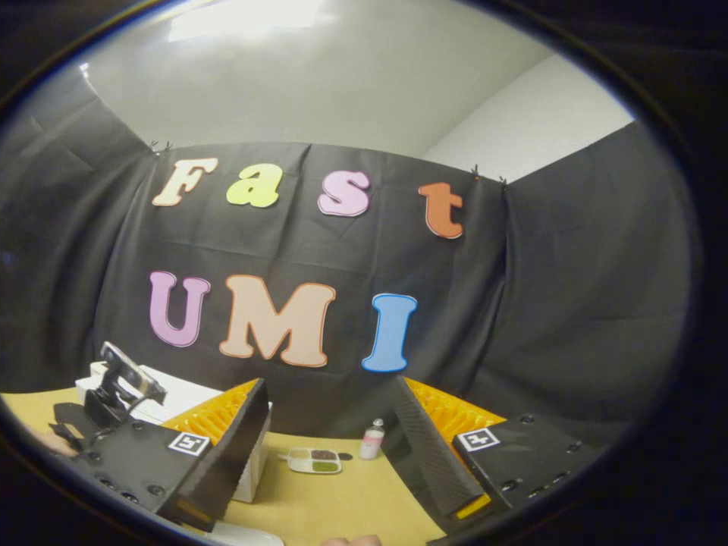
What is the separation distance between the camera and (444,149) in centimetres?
160.5

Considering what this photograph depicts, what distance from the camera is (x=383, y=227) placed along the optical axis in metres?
0.89

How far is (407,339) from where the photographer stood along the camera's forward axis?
2.779 ft

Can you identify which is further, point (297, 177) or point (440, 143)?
point (440, 143)

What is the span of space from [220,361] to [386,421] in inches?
26.42

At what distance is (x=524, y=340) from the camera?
710 mm

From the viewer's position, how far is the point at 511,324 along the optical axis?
31.33 inches

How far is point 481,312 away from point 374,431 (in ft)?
2.12

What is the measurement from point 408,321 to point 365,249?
1.079ft

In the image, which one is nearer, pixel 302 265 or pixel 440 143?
pixel 302 265

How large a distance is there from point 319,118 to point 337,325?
1.75 metres

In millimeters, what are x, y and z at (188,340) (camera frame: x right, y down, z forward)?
(-625, 281, 678)

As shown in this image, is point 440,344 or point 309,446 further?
point 440,344

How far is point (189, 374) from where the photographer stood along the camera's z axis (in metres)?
0.65

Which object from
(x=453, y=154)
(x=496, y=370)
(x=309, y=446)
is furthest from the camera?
(x=453, y=154)

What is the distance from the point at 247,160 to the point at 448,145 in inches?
57.39

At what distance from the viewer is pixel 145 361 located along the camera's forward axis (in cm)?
59.2

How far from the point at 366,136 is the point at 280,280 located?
1649mm

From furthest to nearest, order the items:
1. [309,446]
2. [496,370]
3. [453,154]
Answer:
1. [453,154]
2. [496,370]
3. [309,446]

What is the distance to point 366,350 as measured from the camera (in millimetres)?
808

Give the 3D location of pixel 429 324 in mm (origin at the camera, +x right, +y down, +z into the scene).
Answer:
(252, 219, 877)

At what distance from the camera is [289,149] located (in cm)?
90.1

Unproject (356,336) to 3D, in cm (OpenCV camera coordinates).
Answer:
(-2.4, 24.7, 81.0)
